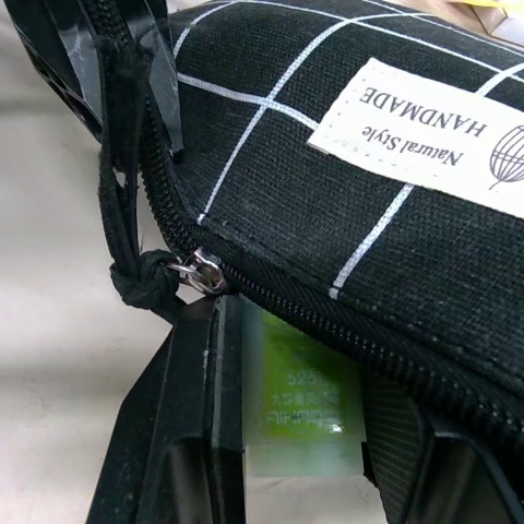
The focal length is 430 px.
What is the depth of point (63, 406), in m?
0.141
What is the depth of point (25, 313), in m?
0.148
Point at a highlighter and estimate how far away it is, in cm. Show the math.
Location: (301, 411)
Opposite edges: (304, 334), (304, 475)
Apparent size = 475 − 334 = 141 px
Physical size ≈ 2.5 cm
Distance = focal length × physical size ÷ apparent size = 430 × 2.5 ÷ 141 = 7.6 cm
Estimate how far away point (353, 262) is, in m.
0.075
